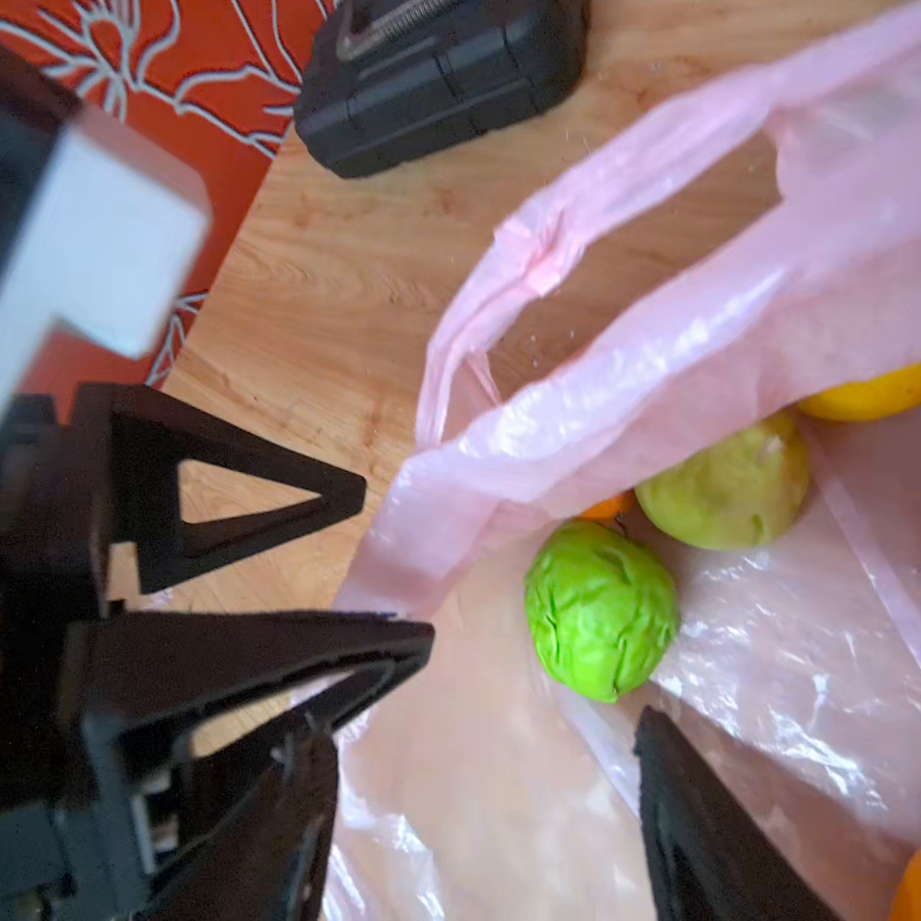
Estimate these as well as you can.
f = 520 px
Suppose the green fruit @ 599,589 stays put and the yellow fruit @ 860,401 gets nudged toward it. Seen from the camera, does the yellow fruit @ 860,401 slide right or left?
left
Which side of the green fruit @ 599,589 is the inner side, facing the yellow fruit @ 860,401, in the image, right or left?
right
